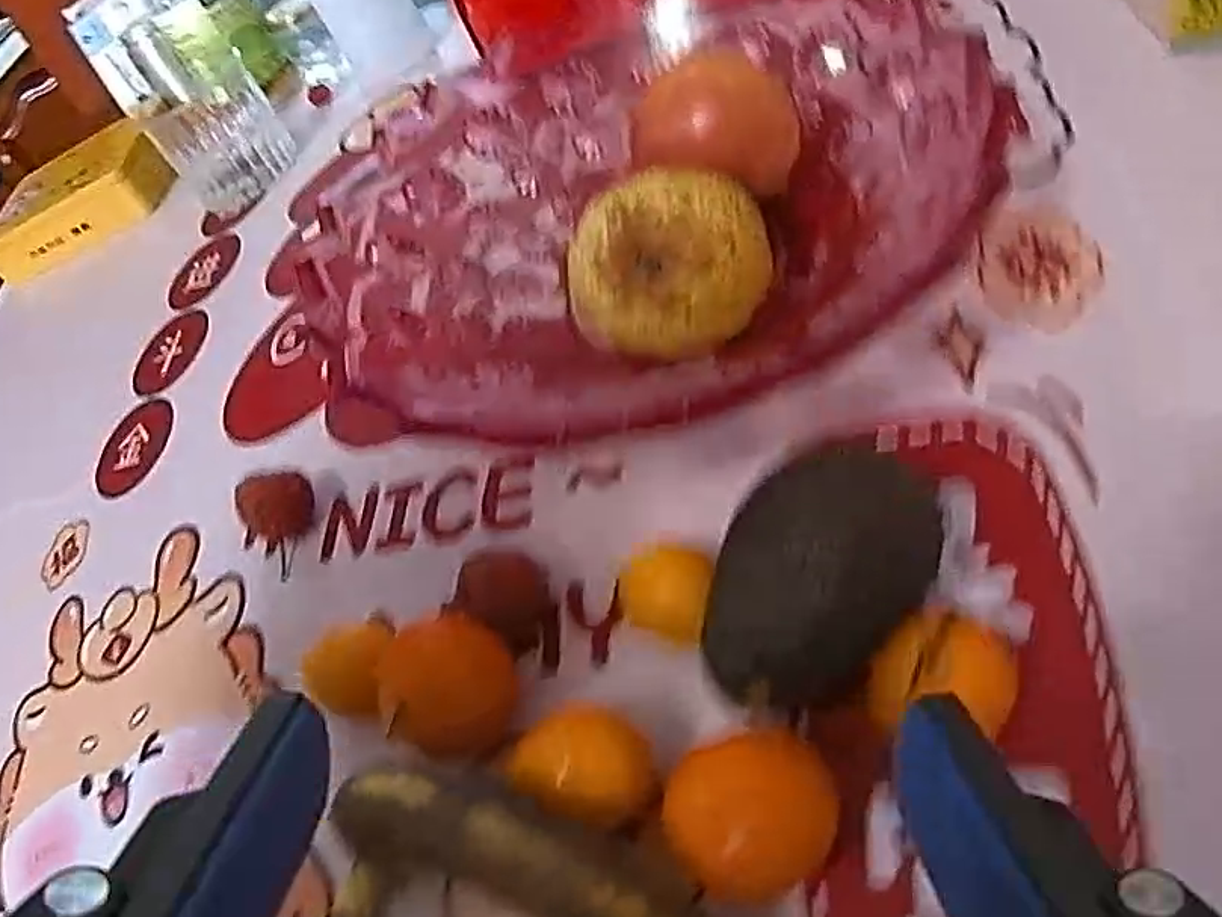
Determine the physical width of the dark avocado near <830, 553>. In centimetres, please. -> around 5.1 cm
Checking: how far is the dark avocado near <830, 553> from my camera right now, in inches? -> around 9.0 in
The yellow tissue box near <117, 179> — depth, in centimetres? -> around 58.8 cm
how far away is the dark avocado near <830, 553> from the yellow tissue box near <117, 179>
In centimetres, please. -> around 59.8 cm
